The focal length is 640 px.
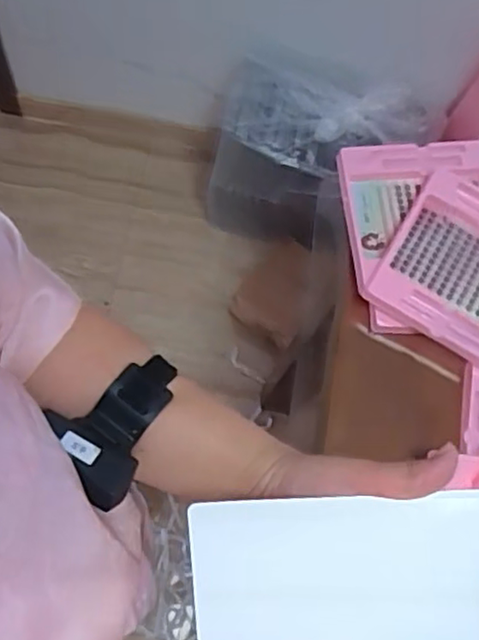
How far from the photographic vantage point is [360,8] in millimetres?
1147

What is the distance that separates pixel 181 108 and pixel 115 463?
4.494 feet

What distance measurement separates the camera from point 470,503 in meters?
0.363

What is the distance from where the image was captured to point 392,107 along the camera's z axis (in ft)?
4.202

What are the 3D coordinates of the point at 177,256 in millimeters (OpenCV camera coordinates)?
(-168, -162, 1653)

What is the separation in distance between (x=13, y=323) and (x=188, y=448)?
134mm

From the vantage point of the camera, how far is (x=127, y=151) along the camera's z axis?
1.771 m

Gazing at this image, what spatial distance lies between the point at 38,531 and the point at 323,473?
0.170 metres

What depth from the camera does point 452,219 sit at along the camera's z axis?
2.555 ft

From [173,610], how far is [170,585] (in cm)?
5.1

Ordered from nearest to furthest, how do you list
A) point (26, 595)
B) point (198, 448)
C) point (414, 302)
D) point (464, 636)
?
point (26, 595) < point (464, 636) < point (198, 448) < point (414, 302)

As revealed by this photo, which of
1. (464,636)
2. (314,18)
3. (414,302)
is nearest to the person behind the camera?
(464,636)

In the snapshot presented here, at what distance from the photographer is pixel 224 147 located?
1388mm

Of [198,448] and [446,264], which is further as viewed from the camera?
[446,264]

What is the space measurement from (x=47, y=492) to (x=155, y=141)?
1.579 metres

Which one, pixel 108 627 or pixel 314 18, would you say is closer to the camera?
pixel 108 627

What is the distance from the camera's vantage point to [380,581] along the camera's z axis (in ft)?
1.197

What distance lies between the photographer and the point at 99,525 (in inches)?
13.82

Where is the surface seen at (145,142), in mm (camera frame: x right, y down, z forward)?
(-272, -489, 1782)

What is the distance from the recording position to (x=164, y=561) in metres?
1.368

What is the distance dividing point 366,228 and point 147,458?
1.553 ft

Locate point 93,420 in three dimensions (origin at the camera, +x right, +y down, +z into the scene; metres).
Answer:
(-0.095, 0.065, 0.397)

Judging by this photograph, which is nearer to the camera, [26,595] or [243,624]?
[26,595]
